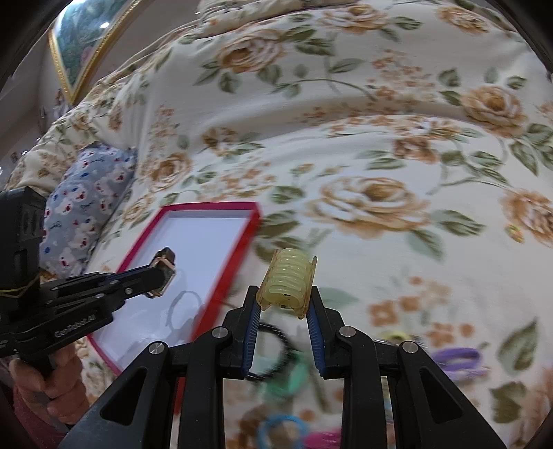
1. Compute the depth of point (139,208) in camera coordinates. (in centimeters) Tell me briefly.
The depth of point (139,208) is 53.3 cm.
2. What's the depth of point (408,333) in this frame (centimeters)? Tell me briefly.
From where the picture was taken, point (408,333) is about 14.1 cm away.
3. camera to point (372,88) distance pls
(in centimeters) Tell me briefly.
In camera coordinates, point (372,88) has a depth of 32.8 cm.
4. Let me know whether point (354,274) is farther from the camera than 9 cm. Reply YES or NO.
YES
